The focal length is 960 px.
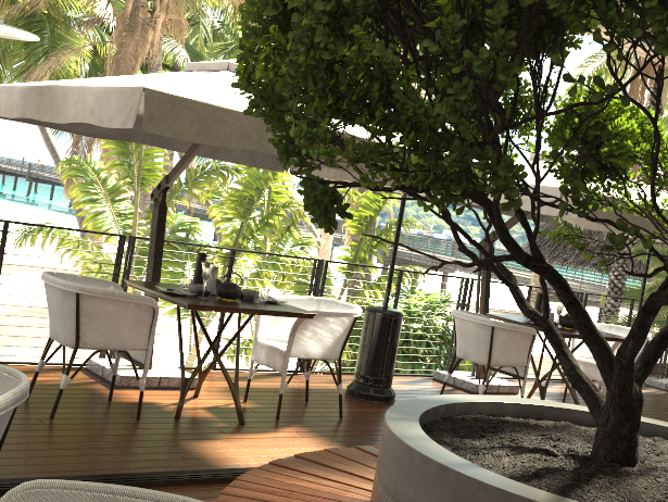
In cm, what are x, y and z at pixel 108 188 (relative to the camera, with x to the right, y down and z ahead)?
(-311, -87, 1367)

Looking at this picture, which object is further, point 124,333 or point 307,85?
point 124,333

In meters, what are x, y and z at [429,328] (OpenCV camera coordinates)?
(1.50, 1.22, 15.05)

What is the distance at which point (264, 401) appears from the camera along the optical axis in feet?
22.9

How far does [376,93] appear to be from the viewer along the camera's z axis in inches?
75.9

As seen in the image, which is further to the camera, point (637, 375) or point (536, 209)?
point (536, 209)

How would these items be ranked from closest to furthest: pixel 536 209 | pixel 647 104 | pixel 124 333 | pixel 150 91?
pixel 536 209 < pixel 150 91 < pixel 124 333 < pixel 647 104

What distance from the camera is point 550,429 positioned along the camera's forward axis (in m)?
3.23

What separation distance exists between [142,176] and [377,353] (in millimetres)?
6887

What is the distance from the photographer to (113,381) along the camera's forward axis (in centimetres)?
628

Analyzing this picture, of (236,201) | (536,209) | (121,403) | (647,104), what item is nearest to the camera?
(536,209)

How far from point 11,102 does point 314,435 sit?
286 centimetres

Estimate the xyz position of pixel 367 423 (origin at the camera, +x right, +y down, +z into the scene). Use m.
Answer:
(0.24, 1.20, 6.78)

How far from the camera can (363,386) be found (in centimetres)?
759

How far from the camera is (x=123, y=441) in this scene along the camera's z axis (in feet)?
17.7

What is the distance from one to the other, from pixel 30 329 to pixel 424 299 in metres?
9.08

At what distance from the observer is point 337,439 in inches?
243

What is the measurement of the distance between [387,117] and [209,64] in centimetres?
432

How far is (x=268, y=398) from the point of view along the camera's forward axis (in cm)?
711

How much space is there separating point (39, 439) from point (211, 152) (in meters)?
3.06

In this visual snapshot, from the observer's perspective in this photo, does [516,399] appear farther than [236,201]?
No

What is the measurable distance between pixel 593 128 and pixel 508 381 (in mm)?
5549

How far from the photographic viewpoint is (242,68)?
268 centimetres
